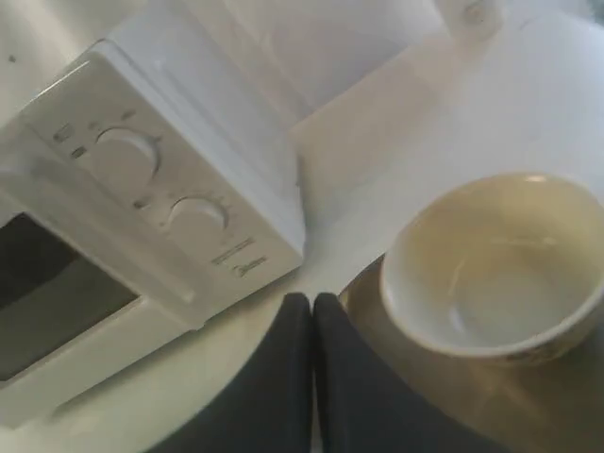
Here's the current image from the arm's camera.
### Of the two, the spot at (339, 239) and the spot at (31, 20), which one is farther back? Use a full sentence.
As for the spot at (339, 239) and the spot at (31, 20), the farther away is the spot at (31, 20).

### Give an estimate of the distance between the spot at (478, 21) and the spot at (339, 239). Use a full sentence.
The straight-line distance between the spot at (478, 21) and the spot at (339, 239) is 31.5 cm.

### What's the 3D distance the spot at (477, 260) to the spot at (394, 161)? Use a full sentence.
Measured in 3D, the distance from the spot at (477, 260) to the spot at (394, 161) is 20.5 cm.

### What's the extra depth of the spot at (478, 21) beyond the spot at (303, 277)? Use a full sentence.
Relative to the camera, the spot at (478, 21) is deeper than the spot at (303, 277) by 11.3 cm.

